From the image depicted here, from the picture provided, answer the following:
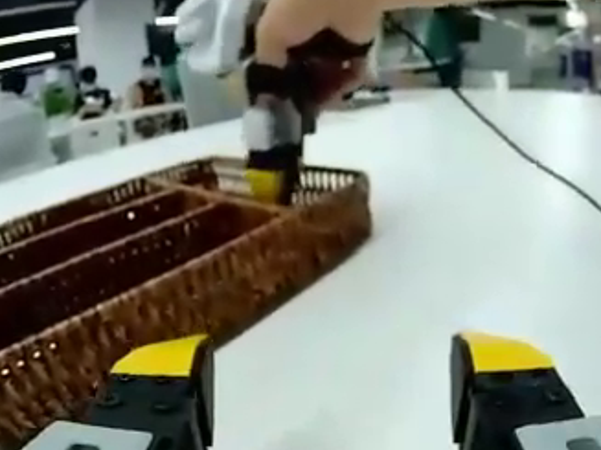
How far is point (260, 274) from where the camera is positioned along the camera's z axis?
0.781 ft

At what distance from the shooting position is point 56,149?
208.2cm

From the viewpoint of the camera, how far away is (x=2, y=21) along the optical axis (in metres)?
2.923

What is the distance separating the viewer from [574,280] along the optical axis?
21.4 centimetres

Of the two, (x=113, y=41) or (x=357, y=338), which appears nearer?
(x=357, y=338)

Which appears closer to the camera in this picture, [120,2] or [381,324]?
[381,324]

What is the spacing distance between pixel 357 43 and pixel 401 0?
53 mm

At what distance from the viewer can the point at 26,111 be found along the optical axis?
1715mm

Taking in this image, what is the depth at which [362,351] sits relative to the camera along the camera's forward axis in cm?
19.9

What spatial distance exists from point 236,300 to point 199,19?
0.214 m

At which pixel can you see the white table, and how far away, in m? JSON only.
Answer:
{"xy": [456, 256], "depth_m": 0.276}

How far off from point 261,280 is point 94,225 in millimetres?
171

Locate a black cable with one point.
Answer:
(548, 171)

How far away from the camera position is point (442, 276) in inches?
10.01

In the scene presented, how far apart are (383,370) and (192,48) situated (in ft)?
0.895

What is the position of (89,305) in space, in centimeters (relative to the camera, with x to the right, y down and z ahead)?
(-14.3, 5.9, 23.5)

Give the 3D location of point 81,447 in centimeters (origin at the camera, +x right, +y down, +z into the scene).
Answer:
(-4.6, 4.8, 6.3)

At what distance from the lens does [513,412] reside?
7.2 cm
